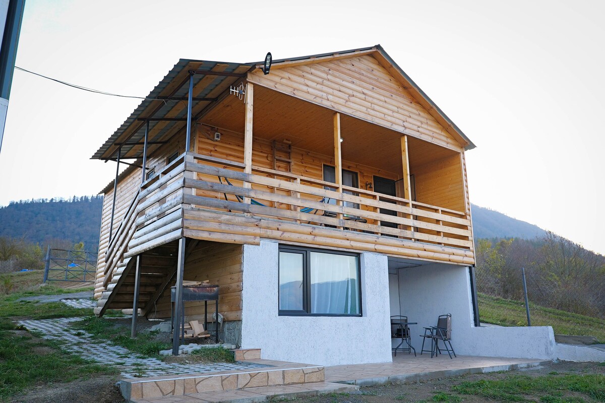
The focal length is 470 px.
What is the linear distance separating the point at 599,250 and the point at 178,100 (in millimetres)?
29858

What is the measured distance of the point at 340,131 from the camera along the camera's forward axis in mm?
12266

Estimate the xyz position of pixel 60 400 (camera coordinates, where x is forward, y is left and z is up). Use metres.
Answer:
(4.77, 2.47, -2.04)

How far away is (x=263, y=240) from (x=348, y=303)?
2.67m

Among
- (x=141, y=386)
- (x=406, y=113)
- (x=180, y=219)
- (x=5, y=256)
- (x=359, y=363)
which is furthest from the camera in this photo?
(x=5, y=256)

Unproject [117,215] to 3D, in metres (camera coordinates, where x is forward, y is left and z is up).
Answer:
(17.73, 7.03, -0.53)

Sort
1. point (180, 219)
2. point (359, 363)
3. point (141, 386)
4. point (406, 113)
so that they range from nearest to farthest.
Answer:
point (141, 386) < point (180, 219) < point (359, 363) < point (406, 113)

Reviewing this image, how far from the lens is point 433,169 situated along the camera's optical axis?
1489 centimetres

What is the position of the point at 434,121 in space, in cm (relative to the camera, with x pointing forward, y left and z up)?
(1359, -385, 234)

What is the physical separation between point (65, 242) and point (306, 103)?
150 ft

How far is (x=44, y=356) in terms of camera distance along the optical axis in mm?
7145

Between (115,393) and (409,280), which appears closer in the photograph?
(115,393)

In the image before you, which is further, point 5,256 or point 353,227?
point 5,256

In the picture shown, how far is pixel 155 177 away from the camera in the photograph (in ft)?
31.1

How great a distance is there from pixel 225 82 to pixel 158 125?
3.02m

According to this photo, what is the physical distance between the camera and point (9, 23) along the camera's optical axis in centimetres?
365

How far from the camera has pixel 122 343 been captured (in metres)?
9.30

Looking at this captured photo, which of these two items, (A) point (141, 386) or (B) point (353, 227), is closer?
(A) point (141, 386)

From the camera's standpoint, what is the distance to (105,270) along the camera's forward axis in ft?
39.4

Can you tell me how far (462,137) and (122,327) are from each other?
34.6 ft

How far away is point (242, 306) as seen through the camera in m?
8.20

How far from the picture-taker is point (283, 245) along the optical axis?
9.25 meters

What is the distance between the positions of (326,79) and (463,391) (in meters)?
7.36
